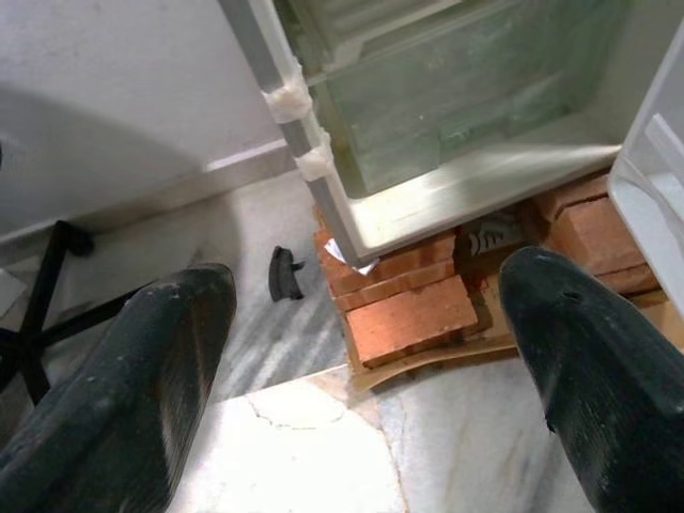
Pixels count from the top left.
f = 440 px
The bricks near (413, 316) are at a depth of 73.2 cm.
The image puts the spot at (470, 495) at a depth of 65.7 cm.
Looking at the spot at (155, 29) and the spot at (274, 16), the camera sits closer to the spot at (274, 16).
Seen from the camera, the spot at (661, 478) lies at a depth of 5.7 cm.
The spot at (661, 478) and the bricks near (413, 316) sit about 68.2 cm from each other.
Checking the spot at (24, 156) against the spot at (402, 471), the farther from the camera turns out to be the spot at (24, 156).
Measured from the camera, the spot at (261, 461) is 75.7 cm away.
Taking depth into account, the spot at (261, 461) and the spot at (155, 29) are 76.3 cm apart.
